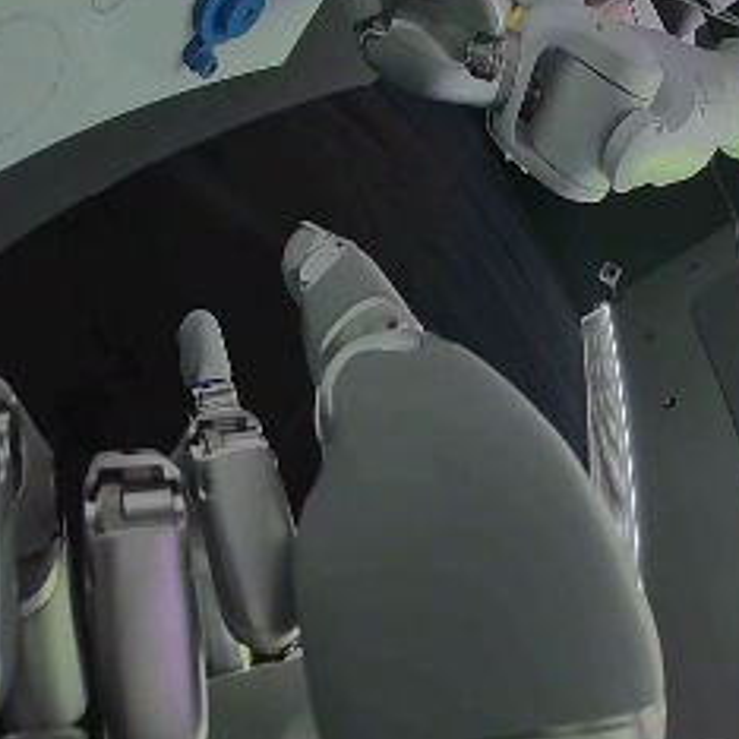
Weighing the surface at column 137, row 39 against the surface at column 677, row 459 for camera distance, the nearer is the surface at column 137, row 39.
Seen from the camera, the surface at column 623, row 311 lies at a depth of 242cm.
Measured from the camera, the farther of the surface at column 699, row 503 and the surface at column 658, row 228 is the surface at column 658, row 228.
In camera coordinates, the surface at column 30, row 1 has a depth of 12cm.
